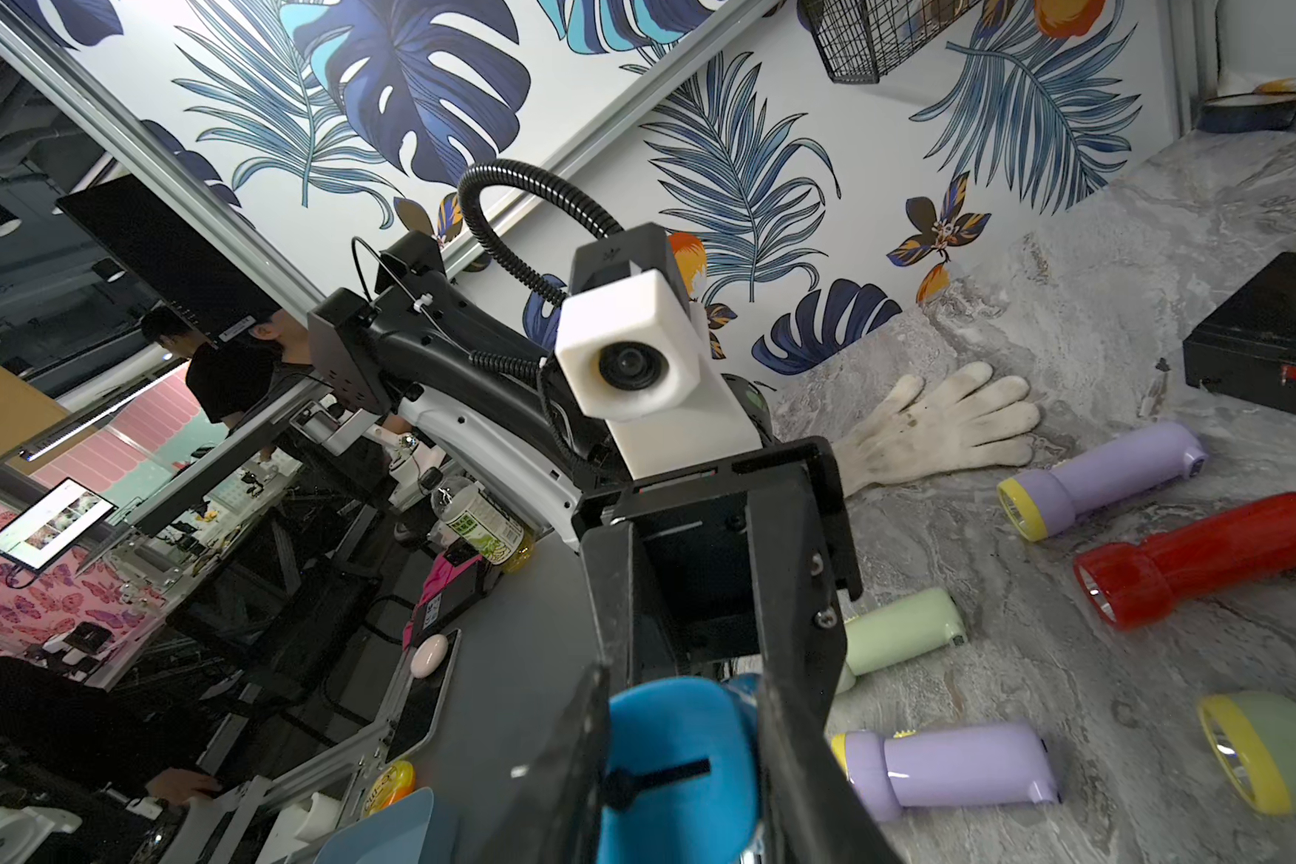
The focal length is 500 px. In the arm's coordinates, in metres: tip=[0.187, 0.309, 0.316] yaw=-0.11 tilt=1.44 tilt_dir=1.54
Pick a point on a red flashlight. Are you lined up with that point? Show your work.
Red flashlight: pixel (1259, 551)
Going straight down, the gripper lands: below the picture
Error right in the picture: about 0.207 m
Error up in the picture: about 0.144 m
Picture right, in the arm's axes = (cos(yaw), sin(yaw)) = (cos(-0.11), sin(-0.11)) = (0.994, -0.110)
Picture up, in the arm's axes = (-sin(yaw), cos(yaw)) = (0.110, 0.994)
Move = error right * picture right + error up * picture up = 0.207 * (0.994, -0.110) + 0.144 * (0.110, 0.994) = (0.222, 0.120) m
New position = tip + move = (0.187, 0.309) + (0.222, 0.120) = (0.409, 0.429) m
Length of the move = sqrt(0.222^2 + 0.120^2) = 0.252 m
Lined up (within 0.02 m)? 0.252 >= 0.02, so no
